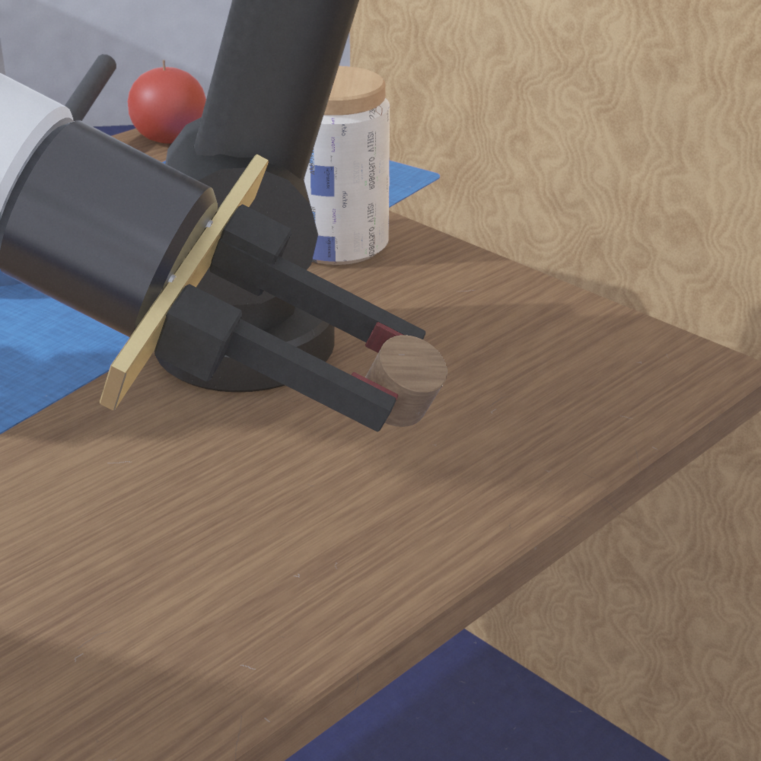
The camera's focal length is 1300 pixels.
If I'm looking through this camera, how far away is the cylinder seen at x=409, y=377, in meters?
Answer: The cylinder seen at x=409, y=377 sits about 0.47 m away.
How far from the camera would you say point x=629, y=149 is, in meters?
Answer: Point x=629, y=149 sits about 1.33 m away.
Tell me how far into the scene the jar seen at x=351, y=170 sits, measured from the camera. In meters, please.
Answer: It's roughly 1.04 m from the lens.
